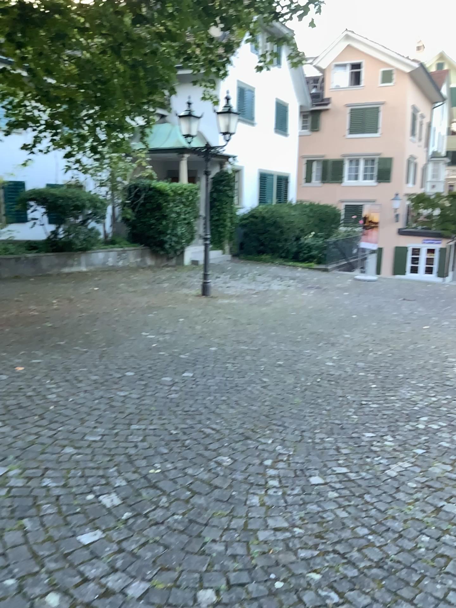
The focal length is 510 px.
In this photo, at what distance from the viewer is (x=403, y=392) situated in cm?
457

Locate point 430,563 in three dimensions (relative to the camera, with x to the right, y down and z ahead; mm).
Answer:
(855, 1119, 2143)

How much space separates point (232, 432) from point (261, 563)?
1399mm

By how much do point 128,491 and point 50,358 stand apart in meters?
2.63

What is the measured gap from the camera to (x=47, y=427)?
3.33m

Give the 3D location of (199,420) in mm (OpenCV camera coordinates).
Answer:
(-198, 887, 3664)

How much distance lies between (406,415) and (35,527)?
282cm

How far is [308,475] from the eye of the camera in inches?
113

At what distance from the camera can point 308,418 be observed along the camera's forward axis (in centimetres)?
384

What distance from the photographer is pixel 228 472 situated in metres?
2.87

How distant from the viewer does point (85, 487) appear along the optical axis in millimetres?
2604

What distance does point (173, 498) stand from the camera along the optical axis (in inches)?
101

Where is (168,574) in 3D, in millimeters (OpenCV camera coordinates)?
(-230, 1091, 1999)

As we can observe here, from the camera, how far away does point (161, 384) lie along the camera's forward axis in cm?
442

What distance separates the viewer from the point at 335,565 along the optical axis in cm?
209

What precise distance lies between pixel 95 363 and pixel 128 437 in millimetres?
1738

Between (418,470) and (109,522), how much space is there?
1.80 m
